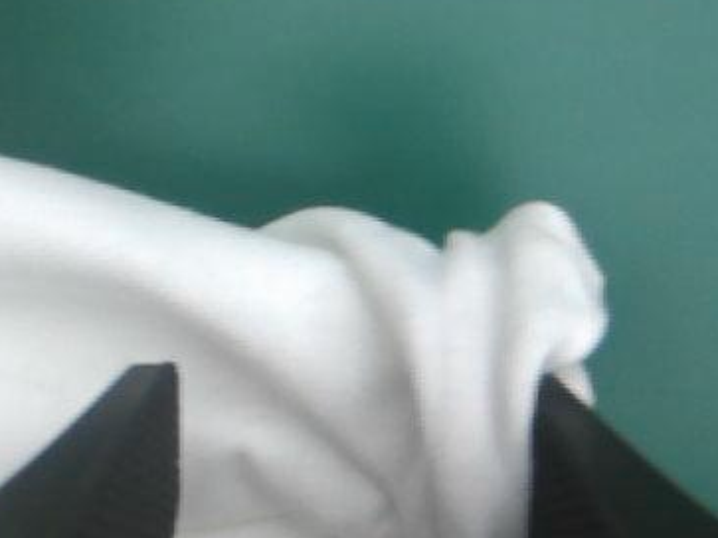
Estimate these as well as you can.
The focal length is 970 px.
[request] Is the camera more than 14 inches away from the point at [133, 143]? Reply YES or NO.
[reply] NO.
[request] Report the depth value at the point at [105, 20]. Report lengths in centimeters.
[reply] 17.8 centimeters.
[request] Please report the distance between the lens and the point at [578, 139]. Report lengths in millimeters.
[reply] 179 millimeters.
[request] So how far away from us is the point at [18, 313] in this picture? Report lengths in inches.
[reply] 5.5 inches.
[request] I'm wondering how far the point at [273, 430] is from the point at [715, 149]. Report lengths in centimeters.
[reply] 9.8 centimeters.
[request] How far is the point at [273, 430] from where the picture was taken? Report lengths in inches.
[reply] 5.3 inches.
